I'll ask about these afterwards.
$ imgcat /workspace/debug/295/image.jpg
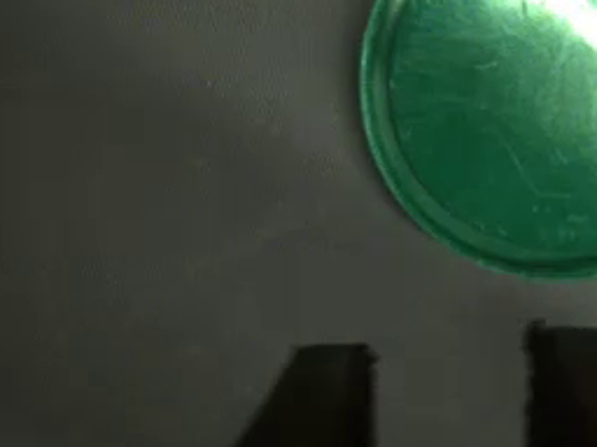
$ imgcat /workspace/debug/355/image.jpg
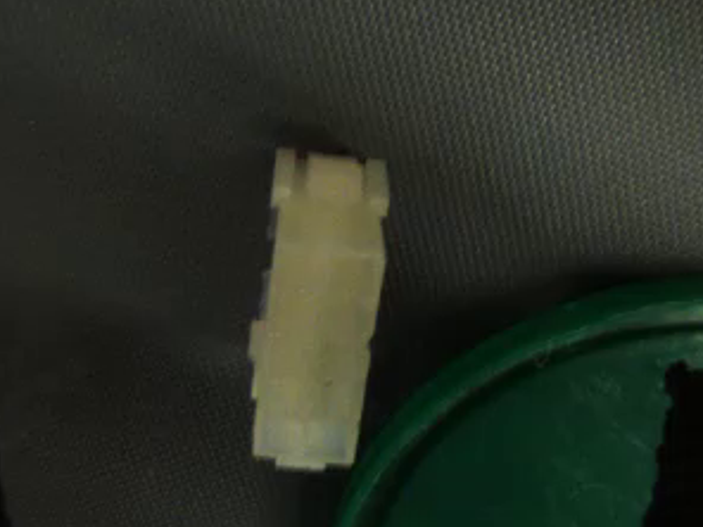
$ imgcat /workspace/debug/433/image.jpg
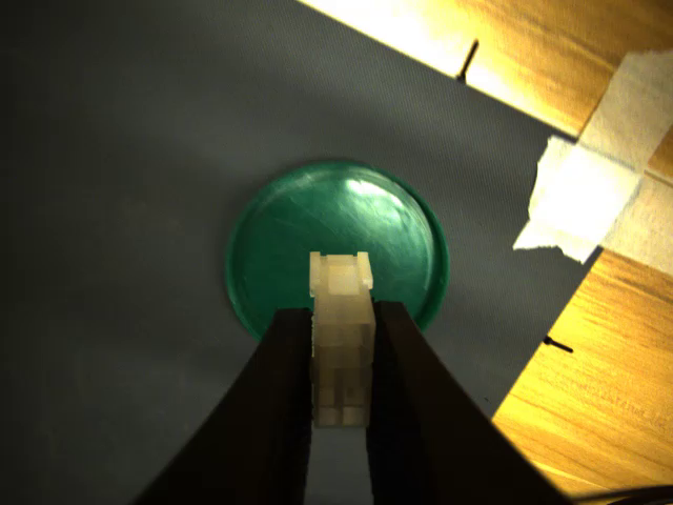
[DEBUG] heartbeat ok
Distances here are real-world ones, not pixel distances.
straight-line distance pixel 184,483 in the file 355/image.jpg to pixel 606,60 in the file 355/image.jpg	0.07 m
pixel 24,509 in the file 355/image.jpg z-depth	0.17 m
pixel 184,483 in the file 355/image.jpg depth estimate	0.17 m
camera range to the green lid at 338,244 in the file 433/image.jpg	0.21 m
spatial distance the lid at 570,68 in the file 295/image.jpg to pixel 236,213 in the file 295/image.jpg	0.07 m
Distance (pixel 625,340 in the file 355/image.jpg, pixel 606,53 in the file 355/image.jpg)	0.03 m
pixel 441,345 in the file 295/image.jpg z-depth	0.27 m
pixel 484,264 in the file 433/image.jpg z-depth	0.22 m
